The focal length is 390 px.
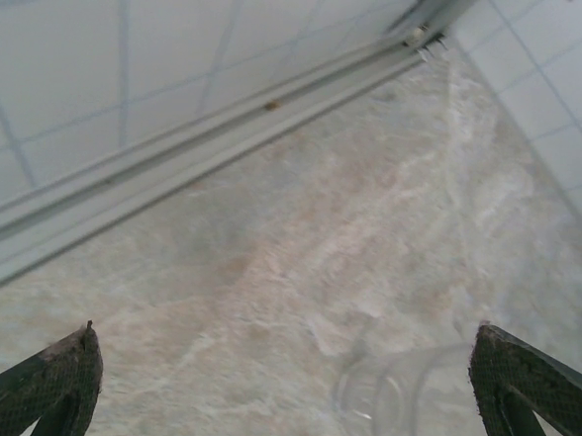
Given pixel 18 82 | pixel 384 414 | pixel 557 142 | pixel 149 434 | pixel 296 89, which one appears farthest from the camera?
pixel 557 142

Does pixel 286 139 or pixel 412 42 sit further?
pixel 412 42

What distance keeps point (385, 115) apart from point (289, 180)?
0.425ft

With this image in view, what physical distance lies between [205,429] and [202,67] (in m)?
0.230

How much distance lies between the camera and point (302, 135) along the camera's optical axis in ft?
1.055

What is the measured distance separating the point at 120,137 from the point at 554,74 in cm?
44.5

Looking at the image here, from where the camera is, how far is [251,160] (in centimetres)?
29.5

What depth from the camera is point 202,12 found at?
205mm

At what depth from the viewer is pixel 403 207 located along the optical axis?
34.3cm

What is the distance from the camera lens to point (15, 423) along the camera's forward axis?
0.065 meters

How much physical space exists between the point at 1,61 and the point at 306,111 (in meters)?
0.237

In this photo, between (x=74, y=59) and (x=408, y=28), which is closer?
(x=74, y=59)

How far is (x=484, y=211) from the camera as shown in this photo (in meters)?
0.384

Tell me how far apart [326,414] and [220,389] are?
3.00 inches

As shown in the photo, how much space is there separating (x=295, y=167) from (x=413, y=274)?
5.21 inches

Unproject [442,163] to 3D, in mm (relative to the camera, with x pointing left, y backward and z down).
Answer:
(-148, -379, -53)

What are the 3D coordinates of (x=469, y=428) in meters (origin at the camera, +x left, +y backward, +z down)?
(-0.140, -0.305, 0.165)

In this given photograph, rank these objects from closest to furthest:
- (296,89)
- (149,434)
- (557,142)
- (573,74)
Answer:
(149,434) < (296,89) < (573,74) < (557,142)

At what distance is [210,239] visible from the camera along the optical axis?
0.867ft

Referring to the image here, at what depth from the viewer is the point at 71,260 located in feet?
0.743

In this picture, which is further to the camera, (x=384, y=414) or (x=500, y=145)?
(x=500, y=145)

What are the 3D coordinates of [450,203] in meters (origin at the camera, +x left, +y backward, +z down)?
(-0.150, -0.368, -0.014)

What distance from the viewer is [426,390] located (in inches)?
11.77
